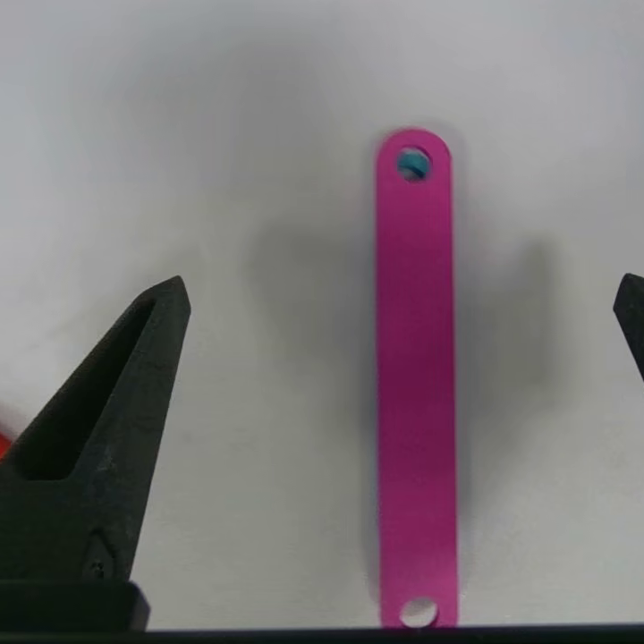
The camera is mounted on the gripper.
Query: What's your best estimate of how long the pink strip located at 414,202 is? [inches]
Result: It comes to about 4.7 in.
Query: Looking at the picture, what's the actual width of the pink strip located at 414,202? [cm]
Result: I'd say 2.0 cm.
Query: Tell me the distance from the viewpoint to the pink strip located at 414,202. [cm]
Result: I'd estimate 14.9 cm.
